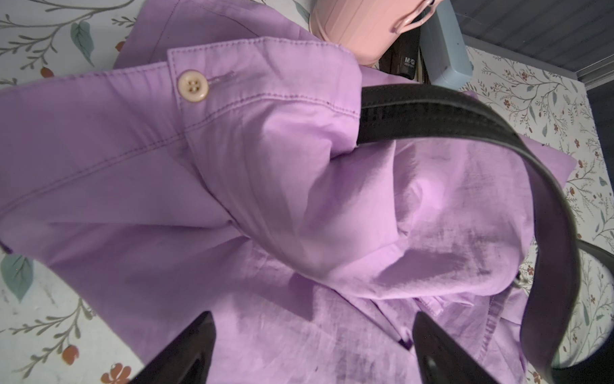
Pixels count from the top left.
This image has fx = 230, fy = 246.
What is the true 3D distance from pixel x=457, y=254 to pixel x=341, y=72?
I get 0.142 metres.
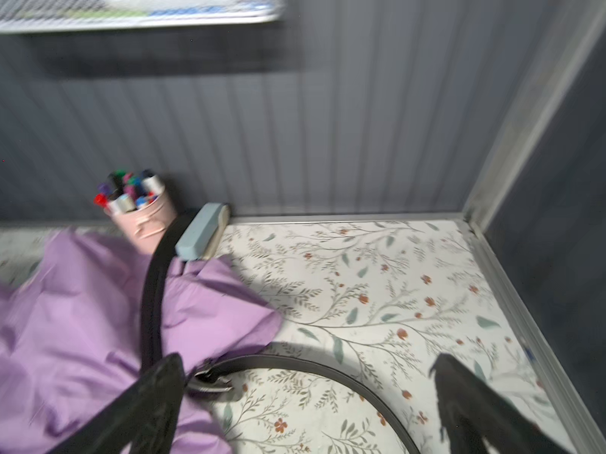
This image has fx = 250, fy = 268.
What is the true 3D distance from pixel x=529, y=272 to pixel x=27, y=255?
I get 0.965 metres.
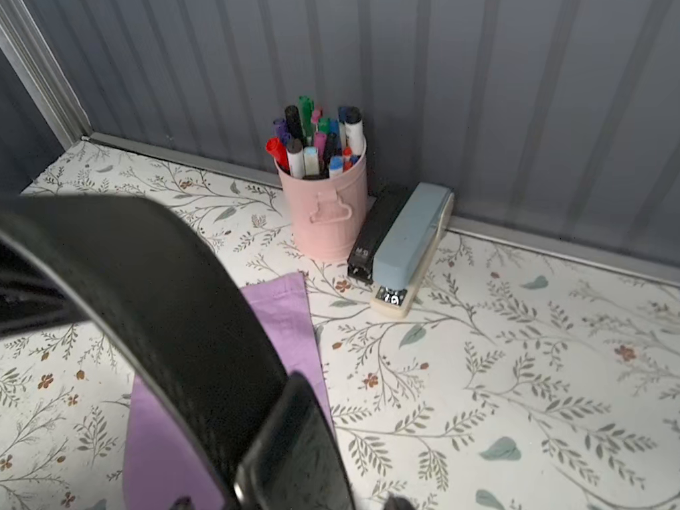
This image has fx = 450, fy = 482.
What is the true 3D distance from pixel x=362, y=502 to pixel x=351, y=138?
I get 0.299 metres.
